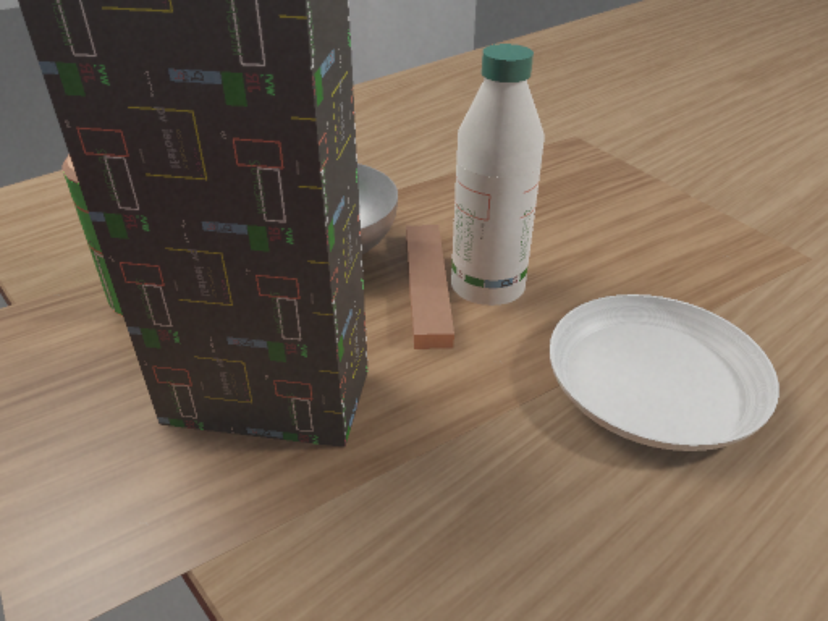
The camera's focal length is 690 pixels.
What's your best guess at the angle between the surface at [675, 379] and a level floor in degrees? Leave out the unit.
0
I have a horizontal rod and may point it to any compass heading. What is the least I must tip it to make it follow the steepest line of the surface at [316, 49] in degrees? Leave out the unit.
89
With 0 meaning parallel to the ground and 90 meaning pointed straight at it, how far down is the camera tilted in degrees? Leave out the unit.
38
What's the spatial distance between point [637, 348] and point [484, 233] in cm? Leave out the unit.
12.5
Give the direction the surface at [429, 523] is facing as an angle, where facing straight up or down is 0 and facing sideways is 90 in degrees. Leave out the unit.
0
